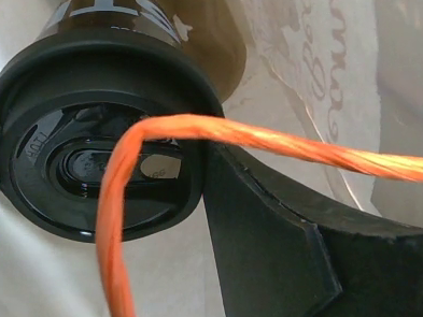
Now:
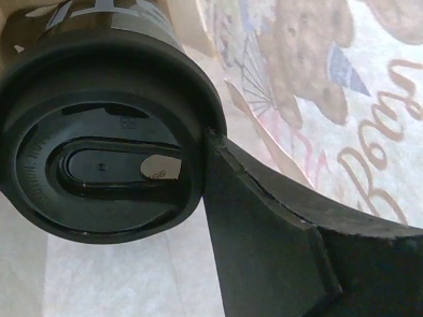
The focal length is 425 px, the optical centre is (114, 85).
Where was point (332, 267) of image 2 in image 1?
on the gripper
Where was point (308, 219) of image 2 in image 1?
on the gripper
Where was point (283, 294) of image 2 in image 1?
on the gripper
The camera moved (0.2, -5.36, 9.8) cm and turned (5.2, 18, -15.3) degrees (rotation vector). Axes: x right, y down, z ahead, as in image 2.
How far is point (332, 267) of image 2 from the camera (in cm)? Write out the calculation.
Match in image 1: it moves with the camera, so can't triangulate
Depth ≈ 5.8 cm
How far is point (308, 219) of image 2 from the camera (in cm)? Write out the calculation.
Match in image 1: it moves with the camera, so can't triangulate
Depth ≈ 7.2 cm
